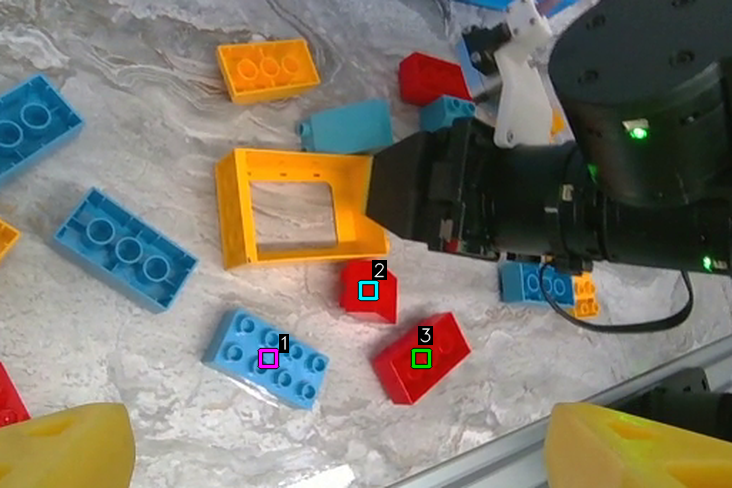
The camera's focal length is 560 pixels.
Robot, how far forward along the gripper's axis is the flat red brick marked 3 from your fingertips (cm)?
Approximately 21.8 cm
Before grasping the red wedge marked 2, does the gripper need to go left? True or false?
False
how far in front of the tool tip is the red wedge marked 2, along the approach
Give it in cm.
Approximately 22.1 cm
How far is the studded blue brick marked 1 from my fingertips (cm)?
Approximately 21.8 cm
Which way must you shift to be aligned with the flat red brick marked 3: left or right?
Right
